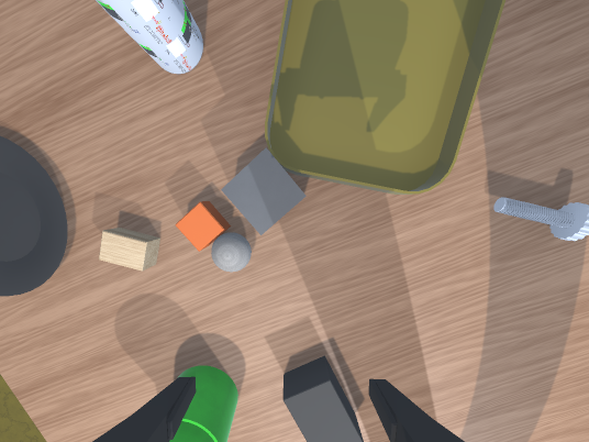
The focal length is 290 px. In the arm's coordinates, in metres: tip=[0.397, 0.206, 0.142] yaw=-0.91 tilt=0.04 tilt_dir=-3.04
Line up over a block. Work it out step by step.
Block: pixel (129, 249)
Where the gripper would land: (288, 262)
Offset right in the image ≈ -0.166 m
Offset up in the image ≈ 0.020 m
Image right, in the arm's axes = (cos(yaw), sin(yaw)) = (cos(-0.91), sin(-0.91)) = (0.614, -0.790)
Image up, in the arm's axes = (-sin(yaw), cos(yaw)) = (0.790, 0.614)
Move = offset right · image right + offset up · image up = -0.166 · (0.614, -0.790) + 0.020 · (0.790, 0.614) = (-0.086, 0.143) m
New position = tip + move = (0.397, 0.206) + (-0.086, 0.143) = (0.311, 0.349) m
Length of the move = √((-0.086)² + 0.143²) = 0.167 m
Lined up already (within 0.02 m)? 0.167 ≥ 0.02, so no
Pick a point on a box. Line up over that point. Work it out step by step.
Box: pixel (321, 410)
Where the gripper would land: (288, 262)
Offset right in the image ≈ 0.039 m
Offset up in the image ≈ -0.155 m
Image right, in the arm's axes = (cos(yaw), sin(yaw)) = (cos(-0.91), sin(-0.91)) = (0.614, -0.790)
Image up, in the arm's axes = (-sin(yaw), cos(yaw)) = (0.790, 0.614)
Move = offset right · image right + offset up · image up = 0.039 · (0.614, -0.790) + (-0.155) · (0.790, 0.614) = (-0.099, -0.126) m
New position = tip + move = (0.397, 0.206) + (-0.099, -0.126) = (0.298, 0.080) m
Length of the move = √((-0.099)² + (-0.126)²) = 0.160 m
Lined up already (within 0.02 m)? 0.160 ≥ 0.02, so no
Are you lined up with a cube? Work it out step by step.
Cube: pixel (263, 191)
Where the gripper would land: (288, 262)
Offset right in the image ≈ -0.023 m
Offset up in the image ≈ 0.078 m
Image right, in the arm's axes = (cos(yaw), sin(yaw)) = (cos(-0.91), sin(-0.91)) = (0.614, -0.790)
Image up, in the arm's axes = (-sin(yaw), cos(yaw)) = (0.790, 0.614)
Move = offset right · image right + offset up · image up = -0.023 · (0.614, -0.790) + 0.078 · (0.790, 0.614) = (0.047, 0.066) m
New position = tip + move = (0.397, 0.206) + (0.047, 0.066) = (0.444, 0.272) m
Length of the move = √(0.047² + 0.066²) = 0.081 m
Lined up (within 0.02 m)? 0.081 ≥ 0.02, so no
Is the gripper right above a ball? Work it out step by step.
Ball: pixel (231, 252)
Where the gripper would land: (288, 262)
Offset right in the image ≈ -0.057 m
Offset up in the image ≈ 0.019 m
Image right, in the arm's axes = (cos(yaw), sin(yaw)) = (cos(-0.91), sin(-0.91)) = (0.614, -0.790)
Image up, in the arm's axes = (-sin(yaw), cos(yaw)) = (0.790, 0.614)
Move = offset right · image right + offset up · image up = -0.057 · (0.614, -0.790) + 0.019 · (0.790, 0.614) = (-0.020, 0.057) m
New position = tip + move = (0.397, 0.206) + (-0.020, 0.057) = (0.377, 0.263) m
Length of the move = √((-0.020)² + 0.057²) = 0.060 m
Lined up (within 0.02 m)? 0.060 ≥ 0.02, so no
